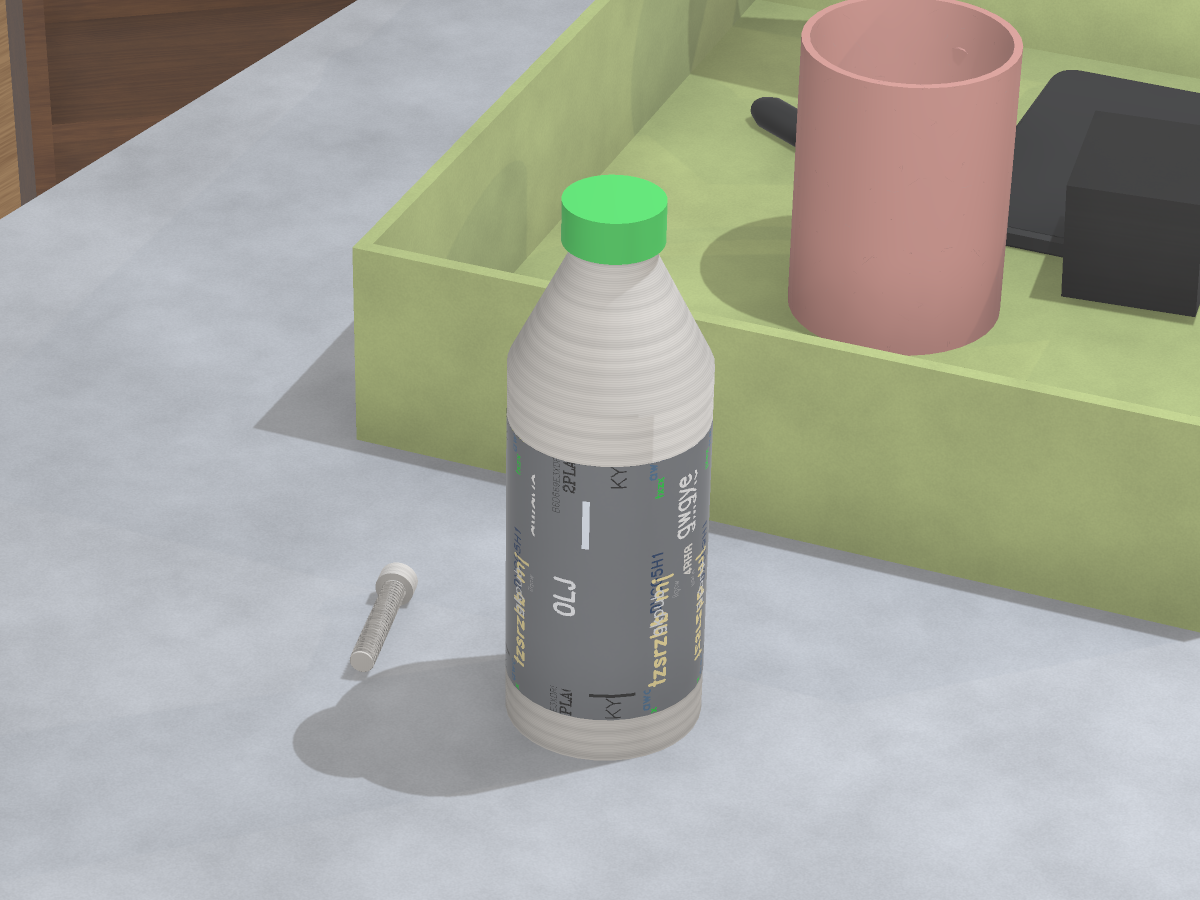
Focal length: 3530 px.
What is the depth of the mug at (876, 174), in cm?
125.8
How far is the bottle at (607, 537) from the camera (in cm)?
108.6
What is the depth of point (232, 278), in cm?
131.2
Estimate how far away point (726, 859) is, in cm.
102.1
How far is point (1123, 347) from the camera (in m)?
1.274
